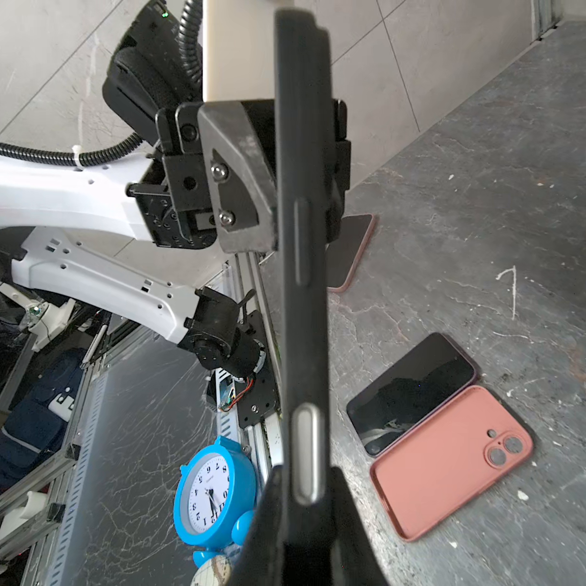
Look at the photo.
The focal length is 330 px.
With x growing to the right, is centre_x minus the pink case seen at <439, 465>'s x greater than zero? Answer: No.
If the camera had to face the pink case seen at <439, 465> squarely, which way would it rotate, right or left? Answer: Right.
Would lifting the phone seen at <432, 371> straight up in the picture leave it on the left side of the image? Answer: No.
